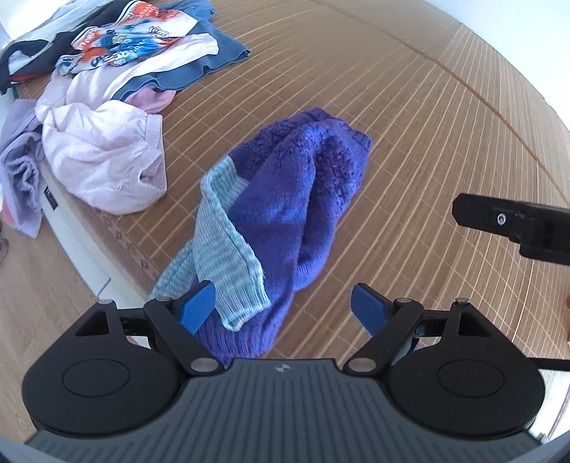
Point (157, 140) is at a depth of 35.2 cm.
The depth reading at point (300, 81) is 43.5 cm.
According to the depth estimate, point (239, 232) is 31.5 cm from the camera.
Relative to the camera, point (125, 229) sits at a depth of 33.5 cm.
